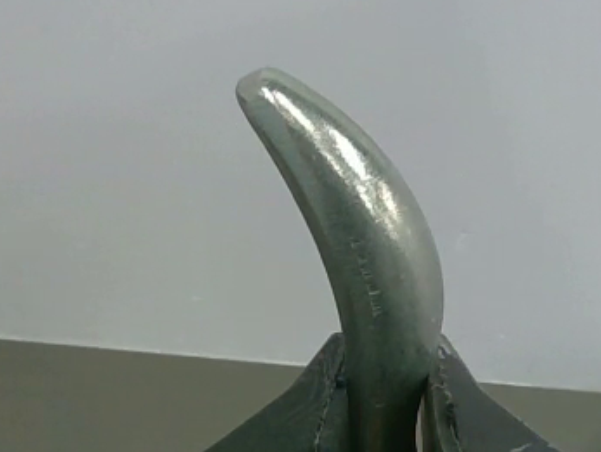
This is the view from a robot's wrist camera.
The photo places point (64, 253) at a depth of 20.4 in.
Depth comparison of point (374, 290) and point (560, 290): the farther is point (560, 290).
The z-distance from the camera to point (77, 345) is 22.5 in.
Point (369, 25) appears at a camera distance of 17.9 in.
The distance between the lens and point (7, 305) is 21.1 in.
